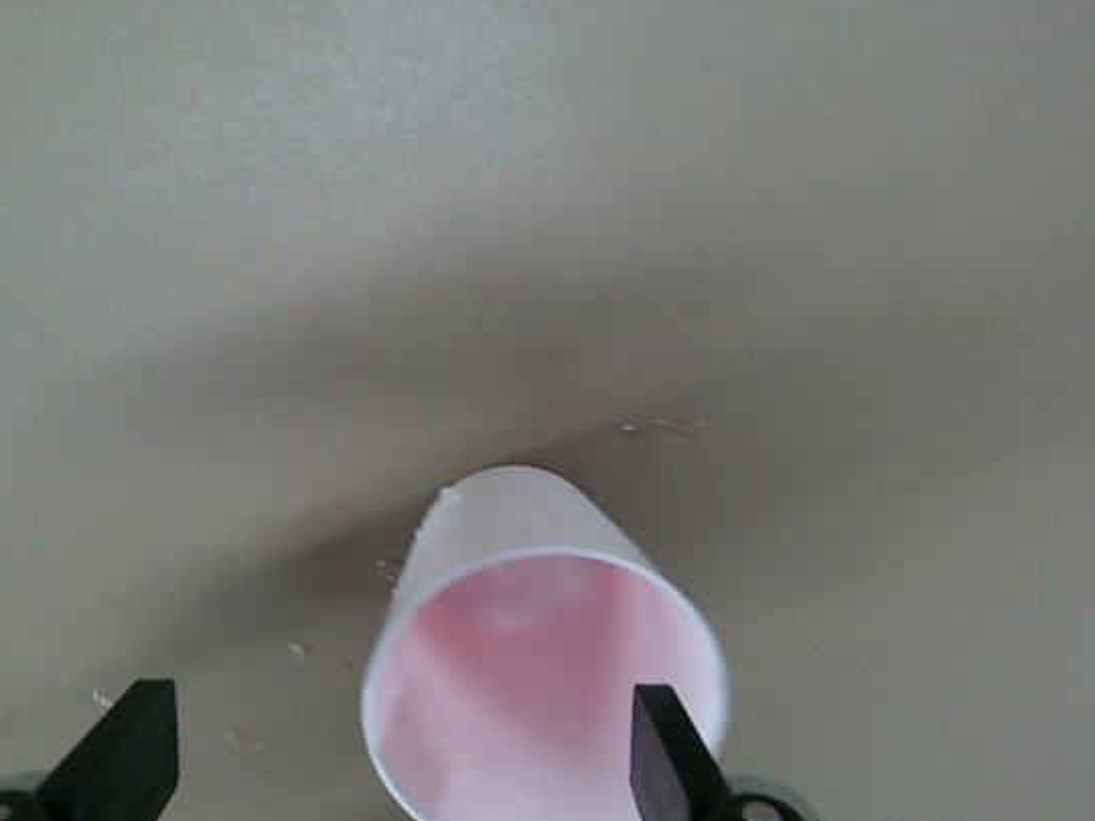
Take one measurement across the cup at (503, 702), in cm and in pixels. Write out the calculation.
True size ≈ 7.5 cm
Edges: (406, 808), (642, 553)
Apparent size = √((642 - 406)² + (808 - 553)²) = 347 px
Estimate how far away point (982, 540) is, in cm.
25.0
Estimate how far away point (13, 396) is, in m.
0.224
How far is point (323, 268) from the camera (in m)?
0.220
